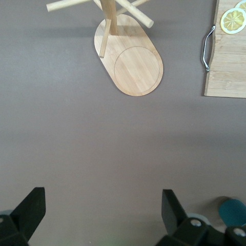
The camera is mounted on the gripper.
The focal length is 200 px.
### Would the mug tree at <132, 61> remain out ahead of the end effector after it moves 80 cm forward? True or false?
false

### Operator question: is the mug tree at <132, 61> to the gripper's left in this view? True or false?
false

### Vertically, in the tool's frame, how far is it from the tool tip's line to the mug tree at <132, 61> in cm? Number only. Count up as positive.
19.6

